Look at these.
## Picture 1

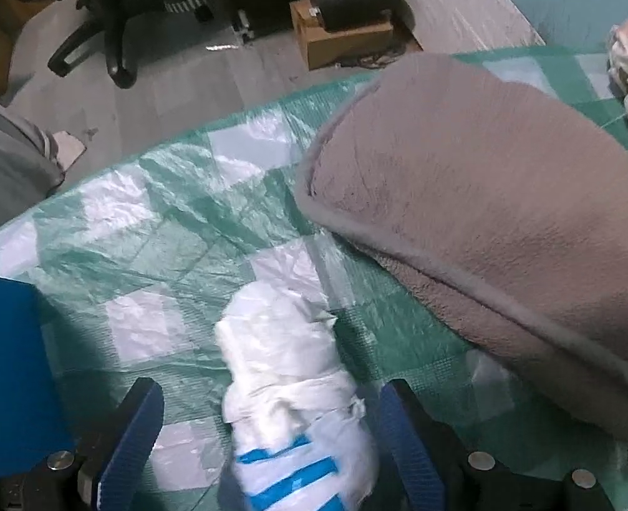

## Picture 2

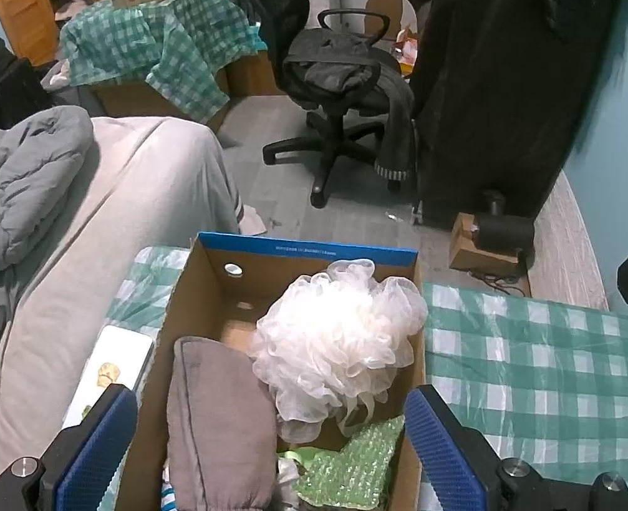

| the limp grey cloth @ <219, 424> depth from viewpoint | 29.2 cm. |
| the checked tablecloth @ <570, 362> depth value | 39.8 cm. |
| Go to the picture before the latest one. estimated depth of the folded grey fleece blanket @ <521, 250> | 10.7 cm. |
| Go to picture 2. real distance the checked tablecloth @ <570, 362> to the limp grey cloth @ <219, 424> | 42.6 cm. |
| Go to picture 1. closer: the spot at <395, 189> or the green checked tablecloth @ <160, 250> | The spot at <395, 189>. |
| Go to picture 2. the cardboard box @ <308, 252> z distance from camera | 37.5 cm. |
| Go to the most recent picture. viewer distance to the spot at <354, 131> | 162.8 cm. |
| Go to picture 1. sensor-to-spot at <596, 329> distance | 9.5 cm. |
